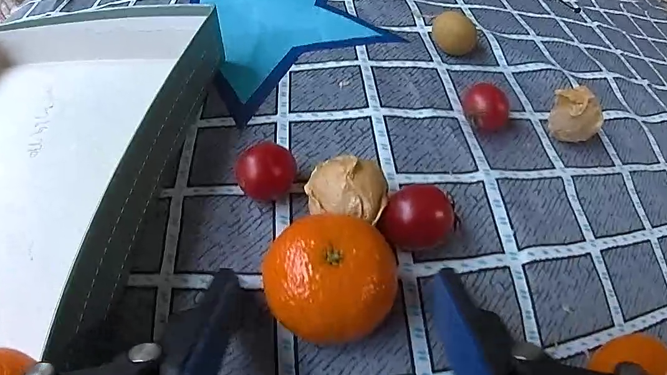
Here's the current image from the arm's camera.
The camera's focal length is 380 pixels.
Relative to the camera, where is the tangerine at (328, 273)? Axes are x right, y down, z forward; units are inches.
-0.1, 0.9, 3.8
